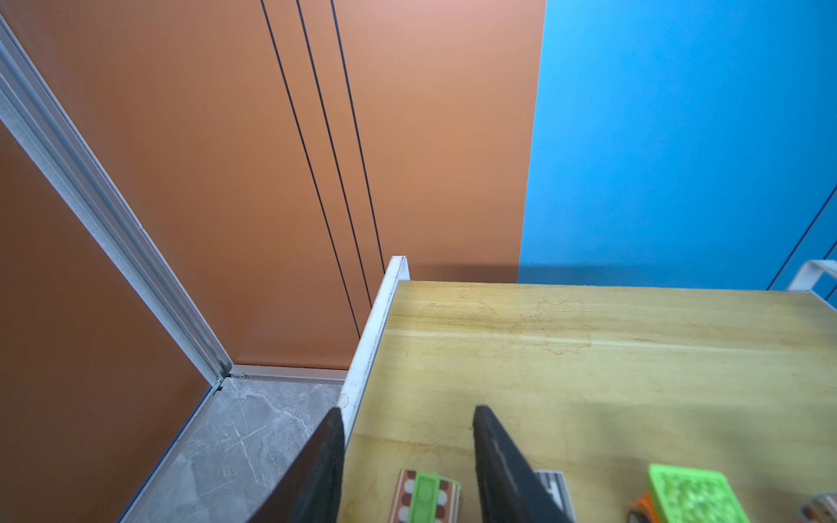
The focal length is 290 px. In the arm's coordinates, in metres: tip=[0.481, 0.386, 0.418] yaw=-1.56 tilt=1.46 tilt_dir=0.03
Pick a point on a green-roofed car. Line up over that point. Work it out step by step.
Green-roofed car: at (695, 498)
Going straight down, the gripper lands at: (425, 498)
Error right in the image ≈ 0.096 m
Error up in the image ≈ -0.010 m
Image right, in the arm's axes = (cos(yaw), sin(yaw)) = (cos(-1.56), sin(-1.56)) = (0.011, -1.000)
Image up, in the arm's axes = (-sin(yaw), cos(yaw)) = (1.000, 0.011)
Move = error right × image right + error up × image up = 0.096 × (0.011, -1.000) + (-0.010) × (1.000, 0.011) = (-0.009, -0.096) m
New position = tip + move = (0.481, 0.386) + (-0.009, -0.096) = (0.472, 0.290) m
Distance to move = √((-0.009)² + (-0.096)²) = 0.096 m
Lined up to begin with (within 0.02 m)? 0.096 ≥ 0.02, so no
